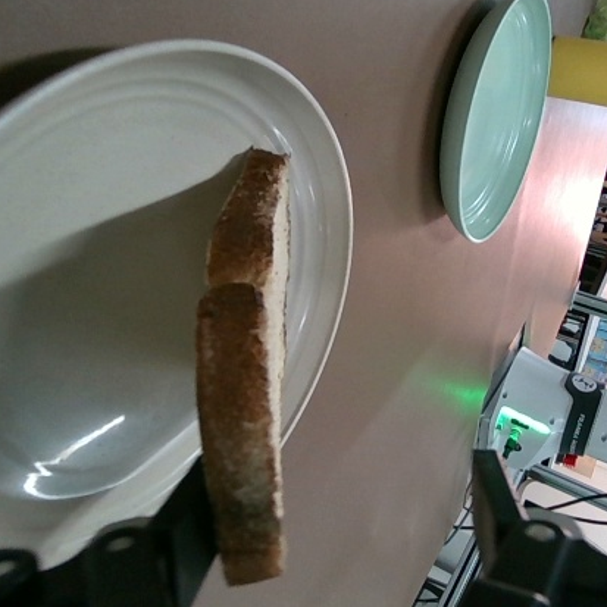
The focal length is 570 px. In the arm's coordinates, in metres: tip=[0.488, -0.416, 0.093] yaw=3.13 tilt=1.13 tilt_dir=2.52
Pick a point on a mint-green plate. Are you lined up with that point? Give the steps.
Mint-green plate: at (498, 85)
Going straight down, the gripper lands at: (135, 364)
Offset right in the image ≈ 0.376 m
Offset up in the image ≈ -0.020 m (measured parallel to the ground, though from here the point appears above the landing spot)
Image right, in the arm's axes = (cos(yaw), sin(yaw)) = (cos(3.13), sin(3.13)) = (-1.000, 0.012)
Image up, in the arm's axes = (-sin(yaw), cos(yaw)) = (-0.012, -1.000)
Move = offset right · image right + offset up · image up = 0.376 · (-1.000, 0.012) + (-0.020) · (-0.012, -1.000) = (-0.376, 0.025) m
Target = tip + move = (0.488, -0.416) + (-0.376, 0.025) = (0.112, -0.391) m
Length of the move = √((-0.376)² + 0.025²) = 0.377 m
Lined up (within 0.02 m)? 0.377 ≥ 0.02, so no
